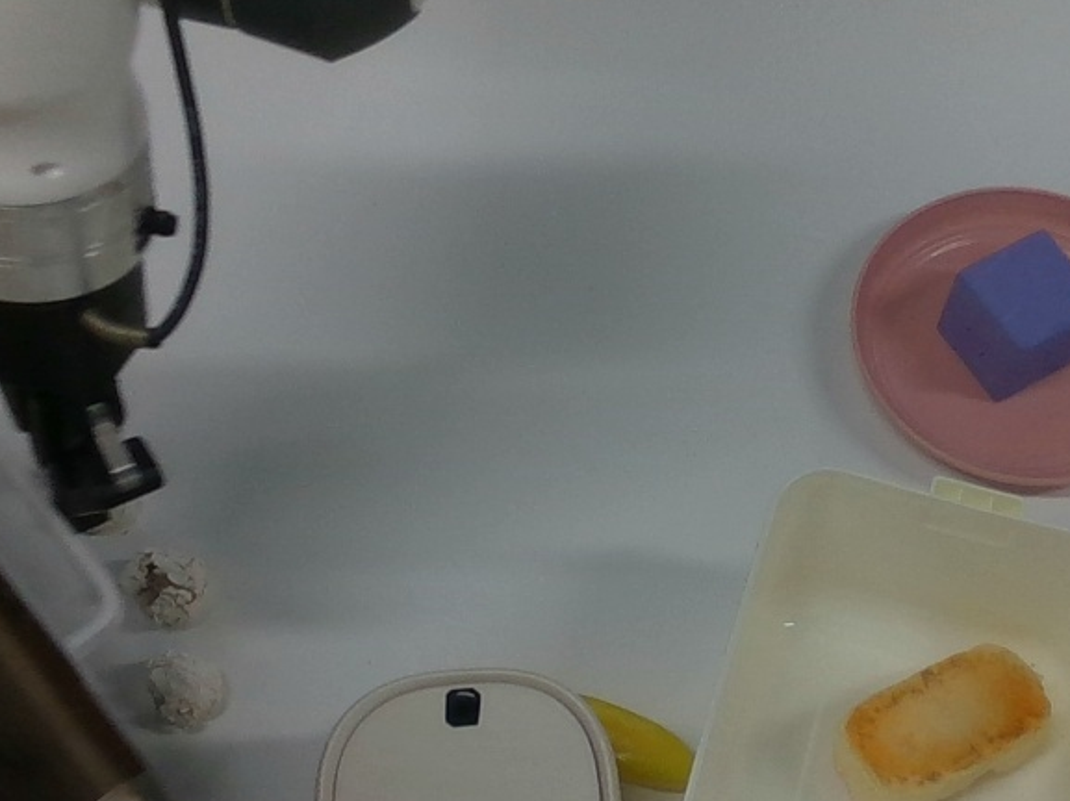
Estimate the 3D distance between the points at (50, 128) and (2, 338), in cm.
10.9
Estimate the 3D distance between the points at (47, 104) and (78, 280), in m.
0.08
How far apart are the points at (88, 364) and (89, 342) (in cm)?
1.2
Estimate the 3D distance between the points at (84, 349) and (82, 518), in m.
0.14
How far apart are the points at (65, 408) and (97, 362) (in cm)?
3.3
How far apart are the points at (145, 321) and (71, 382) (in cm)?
3.8
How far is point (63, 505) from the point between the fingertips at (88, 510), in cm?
1.6
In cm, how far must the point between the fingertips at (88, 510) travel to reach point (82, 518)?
2.0
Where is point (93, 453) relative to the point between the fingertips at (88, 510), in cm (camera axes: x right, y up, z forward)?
1.6, 2.4, -4.1
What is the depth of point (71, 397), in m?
0.65
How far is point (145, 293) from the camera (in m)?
0.64
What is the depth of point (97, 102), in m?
0.54
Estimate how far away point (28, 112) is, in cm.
52.3
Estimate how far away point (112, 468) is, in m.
0.66
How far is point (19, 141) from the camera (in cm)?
53.5
